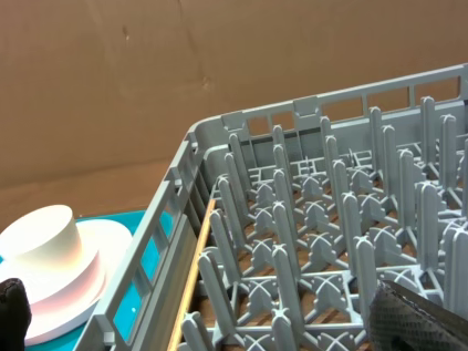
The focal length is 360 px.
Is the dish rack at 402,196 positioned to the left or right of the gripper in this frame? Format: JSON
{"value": "right"}
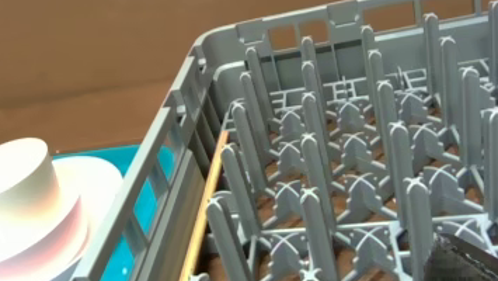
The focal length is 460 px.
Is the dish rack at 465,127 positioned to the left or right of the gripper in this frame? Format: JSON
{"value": "right"}
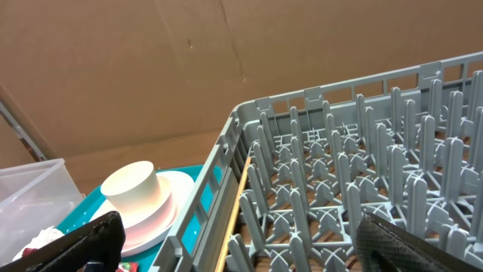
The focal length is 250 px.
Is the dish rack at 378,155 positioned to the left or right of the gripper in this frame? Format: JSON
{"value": "right"}
